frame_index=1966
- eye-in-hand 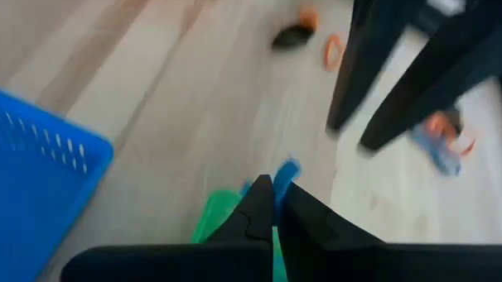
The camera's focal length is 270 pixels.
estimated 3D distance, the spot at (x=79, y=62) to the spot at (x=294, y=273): 233 mm
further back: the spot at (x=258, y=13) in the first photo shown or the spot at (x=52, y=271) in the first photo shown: the spot at (x=258, y=13) in the first photo shown
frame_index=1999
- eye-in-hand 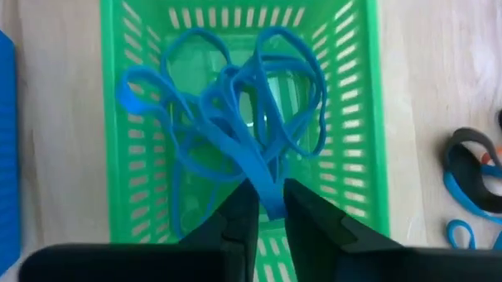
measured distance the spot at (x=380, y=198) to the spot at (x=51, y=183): 174 mm
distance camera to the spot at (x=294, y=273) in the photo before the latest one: 76 mm
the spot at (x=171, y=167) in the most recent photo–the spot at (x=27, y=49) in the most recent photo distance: 108 mm
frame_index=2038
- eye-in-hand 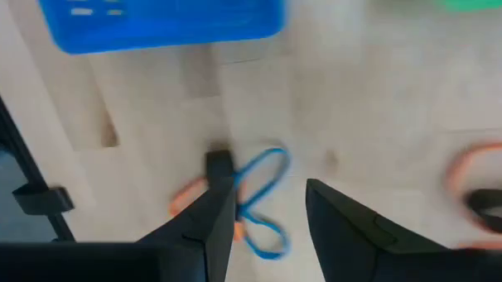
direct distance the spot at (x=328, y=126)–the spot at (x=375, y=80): 42 mm
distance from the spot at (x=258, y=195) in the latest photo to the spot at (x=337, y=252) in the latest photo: 145 mm
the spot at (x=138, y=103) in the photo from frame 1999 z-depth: 114 mm
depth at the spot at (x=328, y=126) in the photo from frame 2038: 190 mm
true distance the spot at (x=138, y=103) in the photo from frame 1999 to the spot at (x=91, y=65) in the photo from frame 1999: 70 mm
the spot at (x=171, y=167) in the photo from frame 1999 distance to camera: 159 mm
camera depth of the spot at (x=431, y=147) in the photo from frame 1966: 339 mm
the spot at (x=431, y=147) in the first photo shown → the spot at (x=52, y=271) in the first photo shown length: 399 mm
